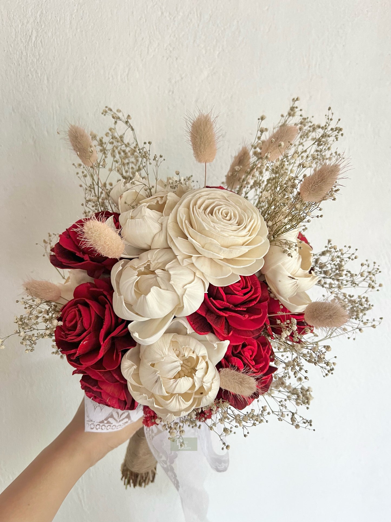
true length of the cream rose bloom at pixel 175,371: 3 inches
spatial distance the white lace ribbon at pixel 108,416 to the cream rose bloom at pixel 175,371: 5 inches
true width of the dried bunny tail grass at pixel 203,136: 1 inch
